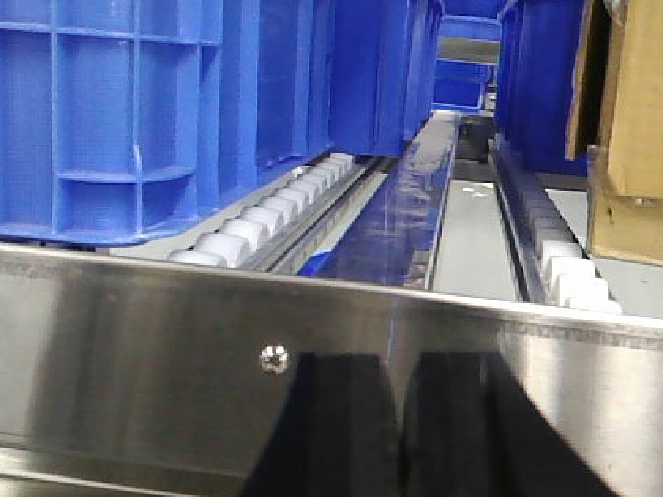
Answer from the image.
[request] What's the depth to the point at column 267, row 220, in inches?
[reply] Estimated at 17.0in.
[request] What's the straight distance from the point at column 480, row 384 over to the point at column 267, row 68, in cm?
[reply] About 40.5cm apart.
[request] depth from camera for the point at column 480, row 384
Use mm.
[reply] I'd say 103mm.
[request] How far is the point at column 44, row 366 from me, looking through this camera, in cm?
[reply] It's roughly 25.1cm from the lens.
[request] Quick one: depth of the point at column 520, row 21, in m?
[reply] It's 0.699m away.
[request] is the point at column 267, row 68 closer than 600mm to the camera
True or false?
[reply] true
